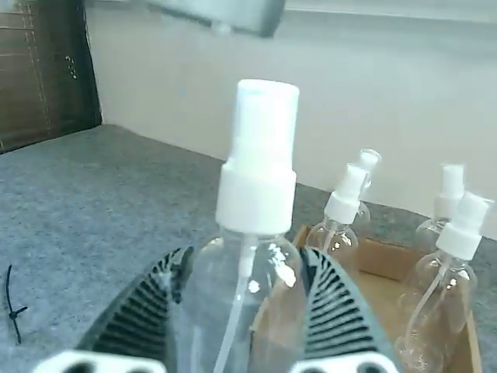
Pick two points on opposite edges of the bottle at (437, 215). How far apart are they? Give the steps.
True span ≈ 8.1 cm
Opposite edges: (422, 252), (459, 164)
Span in pixels = √((459 − 422)² + (252 − 164)²) = 95 px
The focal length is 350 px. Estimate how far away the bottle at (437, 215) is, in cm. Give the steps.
Depth = focal length × true span ÷ span in pixels = 350 × 8.1 ÷ 95 = 29.8 cm
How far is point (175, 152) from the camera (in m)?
0.638
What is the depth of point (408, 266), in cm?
35.0
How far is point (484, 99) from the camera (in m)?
0.385
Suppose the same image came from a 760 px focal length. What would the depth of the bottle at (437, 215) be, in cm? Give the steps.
Depth = focal length × true span ÷ span in pixels = 760 × 8.1 ÷ 95 = 64.8 cm
